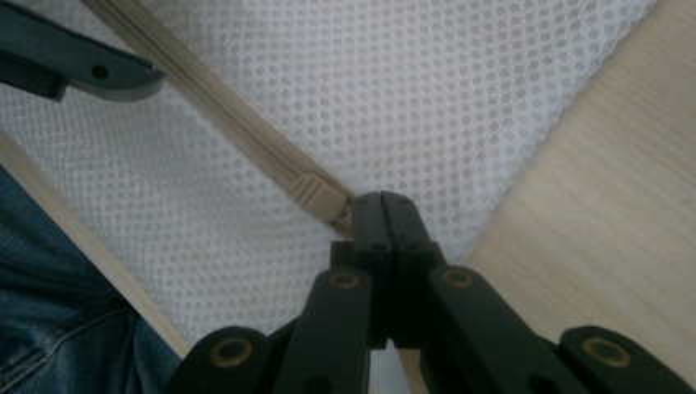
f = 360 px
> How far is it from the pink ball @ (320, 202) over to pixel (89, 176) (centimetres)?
I can't find the pink ball in this picture.
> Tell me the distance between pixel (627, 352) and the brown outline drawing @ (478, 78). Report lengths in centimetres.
This photo doesn't show any brown outline drawing.
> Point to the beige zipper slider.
(317, 192)
